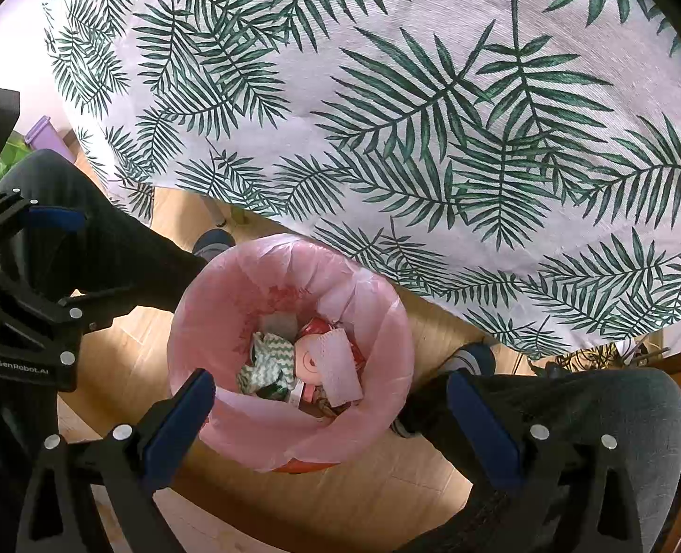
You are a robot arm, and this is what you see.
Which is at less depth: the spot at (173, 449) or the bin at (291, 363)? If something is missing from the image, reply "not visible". the spot at (173, 449)
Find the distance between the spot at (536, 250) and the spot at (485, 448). roughly 17.7 centimetres
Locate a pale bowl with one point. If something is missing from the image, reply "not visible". not visible
